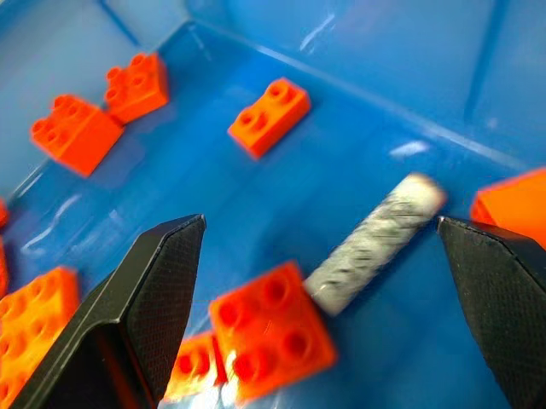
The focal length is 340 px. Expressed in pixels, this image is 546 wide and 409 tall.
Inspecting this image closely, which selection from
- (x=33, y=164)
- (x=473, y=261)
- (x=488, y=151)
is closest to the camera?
(x=473, y=261)

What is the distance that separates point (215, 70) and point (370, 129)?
0.094 m

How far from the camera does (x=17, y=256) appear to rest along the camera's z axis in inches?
6.69

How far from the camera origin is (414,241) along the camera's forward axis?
0.348 feet

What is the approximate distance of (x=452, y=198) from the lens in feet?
0.355

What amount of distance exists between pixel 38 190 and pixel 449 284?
0.206m

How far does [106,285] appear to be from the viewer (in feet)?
0.213

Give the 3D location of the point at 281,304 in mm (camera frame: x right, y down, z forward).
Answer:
(4, 30, 100)

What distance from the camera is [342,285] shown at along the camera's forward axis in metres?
0.099

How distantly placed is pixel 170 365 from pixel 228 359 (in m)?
0.026

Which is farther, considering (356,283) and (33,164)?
(33,164)

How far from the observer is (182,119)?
172mm

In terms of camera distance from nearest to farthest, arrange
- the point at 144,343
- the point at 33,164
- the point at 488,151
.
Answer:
the point at 144,343 < the point at 488,151 < the point at 33,164

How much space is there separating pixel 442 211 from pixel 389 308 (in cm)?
3.6

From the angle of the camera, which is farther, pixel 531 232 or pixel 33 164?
pixel 33 164

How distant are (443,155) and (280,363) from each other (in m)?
0.087

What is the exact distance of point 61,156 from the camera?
6.52 inches

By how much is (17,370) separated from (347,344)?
0.381 ft

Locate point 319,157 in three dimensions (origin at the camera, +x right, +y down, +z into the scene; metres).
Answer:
(0.020, -0.019, 0.134)

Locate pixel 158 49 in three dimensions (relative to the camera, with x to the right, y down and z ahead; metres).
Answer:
(-0.068, -0.095, 0.204)

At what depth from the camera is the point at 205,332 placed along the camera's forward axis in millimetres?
116

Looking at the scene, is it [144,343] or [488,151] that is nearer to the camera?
[144,343]

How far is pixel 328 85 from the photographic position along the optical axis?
14.8 centimetres
